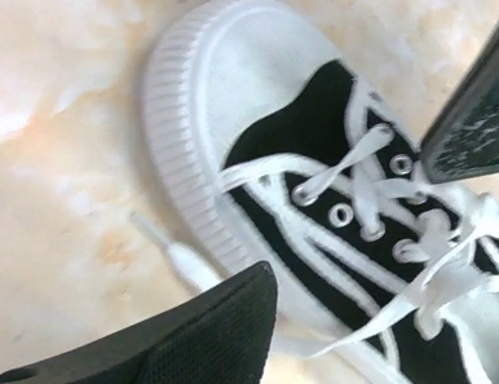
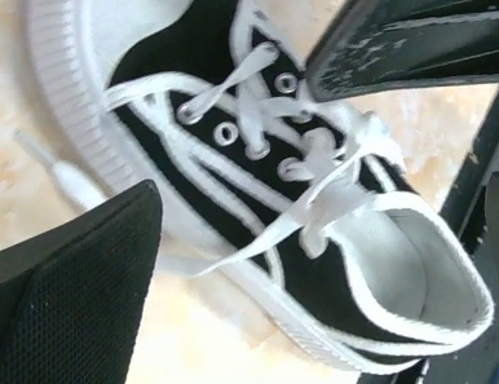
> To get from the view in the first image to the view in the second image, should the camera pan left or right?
Right.
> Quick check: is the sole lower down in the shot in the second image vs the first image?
No.
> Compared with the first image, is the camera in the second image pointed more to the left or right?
Right.
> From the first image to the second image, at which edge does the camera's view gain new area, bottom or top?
Bottom.
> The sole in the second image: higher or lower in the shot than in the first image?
Higher.
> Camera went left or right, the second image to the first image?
Left.
